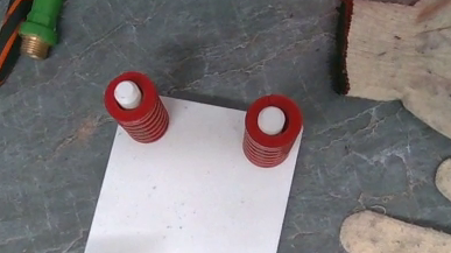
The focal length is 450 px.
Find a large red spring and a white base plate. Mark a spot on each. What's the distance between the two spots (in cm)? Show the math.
Large red spring: at (133, 102), depth ≈ 25.0 cm
White base plate: at (190, 217), depth ≈ 29.2 cm
Offset in the image plane ≈ 7.5 cm
Depth offset = 29.2 - 25.0 = 4.2 cm
Total distance = √(offset in the image plane² + depth offset²) = √(7.5² + 4.2²) = 8.6 cm
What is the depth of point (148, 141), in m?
0.30
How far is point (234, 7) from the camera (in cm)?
32.3
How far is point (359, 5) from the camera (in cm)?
29.6
